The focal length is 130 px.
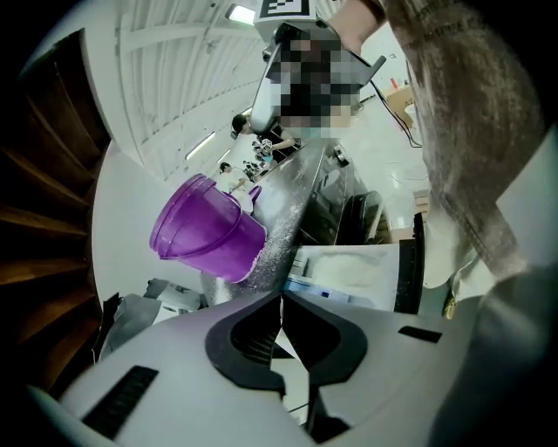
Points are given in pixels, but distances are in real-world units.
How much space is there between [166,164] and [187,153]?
755 millimetres

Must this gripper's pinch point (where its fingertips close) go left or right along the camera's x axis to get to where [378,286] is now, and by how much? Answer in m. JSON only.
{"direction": "right", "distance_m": 0.100}

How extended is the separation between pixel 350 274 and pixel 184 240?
227 mm

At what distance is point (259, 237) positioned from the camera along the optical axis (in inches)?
9.46

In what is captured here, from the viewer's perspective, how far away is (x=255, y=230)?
0.241 metres

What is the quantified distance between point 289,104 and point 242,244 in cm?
20.7

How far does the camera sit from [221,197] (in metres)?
0.210

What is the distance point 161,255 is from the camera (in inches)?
6.42

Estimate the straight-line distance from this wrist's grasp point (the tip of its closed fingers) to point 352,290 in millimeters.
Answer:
89

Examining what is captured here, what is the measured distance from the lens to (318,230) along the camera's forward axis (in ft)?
0.728

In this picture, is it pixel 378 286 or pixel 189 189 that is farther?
pixel 189 189

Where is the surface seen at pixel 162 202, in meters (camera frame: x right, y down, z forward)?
(-1.253, -0.257, 1.143)

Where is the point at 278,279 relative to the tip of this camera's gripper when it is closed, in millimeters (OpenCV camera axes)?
(-8, 21, 62)

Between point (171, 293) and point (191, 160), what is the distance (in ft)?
13.728

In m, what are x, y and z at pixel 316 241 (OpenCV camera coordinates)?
(0.063, 0.026, 0.214)

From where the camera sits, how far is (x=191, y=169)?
3776mm

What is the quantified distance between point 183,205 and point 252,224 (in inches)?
4.80

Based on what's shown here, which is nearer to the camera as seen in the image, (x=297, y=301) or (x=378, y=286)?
(x=297, y=301)

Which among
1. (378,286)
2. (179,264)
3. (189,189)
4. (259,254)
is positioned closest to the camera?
(378,286)

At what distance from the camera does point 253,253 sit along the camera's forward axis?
0.736 ft

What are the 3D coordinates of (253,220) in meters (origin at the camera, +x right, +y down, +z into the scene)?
(-0.049, -0.010, 0.256)

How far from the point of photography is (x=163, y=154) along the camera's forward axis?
2.139 m

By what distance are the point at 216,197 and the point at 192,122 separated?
357.1 centimetres

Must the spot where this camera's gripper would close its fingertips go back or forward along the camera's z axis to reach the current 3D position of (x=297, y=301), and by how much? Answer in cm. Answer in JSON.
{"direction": "back", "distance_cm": 2.3}

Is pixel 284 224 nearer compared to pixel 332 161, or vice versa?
pixel 284 224

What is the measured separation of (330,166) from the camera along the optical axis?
282 mm

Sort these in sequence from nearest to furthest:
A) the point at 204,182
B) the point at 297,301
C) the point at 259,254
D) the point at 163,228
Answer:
the point at 297,301 → the point at 163,228 → the point at 204,182 → the point at 259,254
